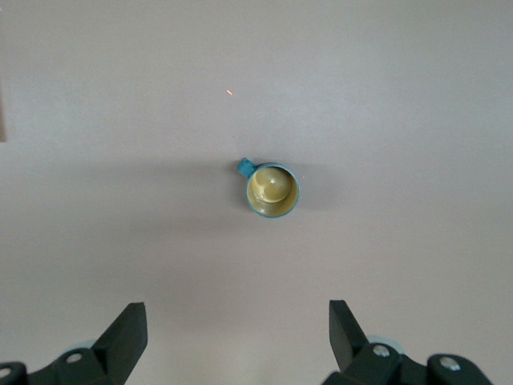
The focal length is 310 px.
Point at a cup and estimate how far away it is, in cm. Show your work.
Location: (271, 184)
Opposite edges: (246, 192), (295, 177)
Apparent size = √((295 - 246)² + (192 - 177)²) = 51 px
Real size ≈ 8.8 cm
Distance from the camera = focal length × real size / apparent size = 310 × 8.8 / 51 = 53.5 cm
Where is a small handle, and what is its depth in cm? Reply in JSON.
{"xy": [246, 168], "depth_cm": 52.9}
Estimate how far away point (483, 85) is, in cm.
51.9
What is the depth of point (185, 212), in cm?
57.0
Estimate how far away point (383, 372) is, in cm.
9.3
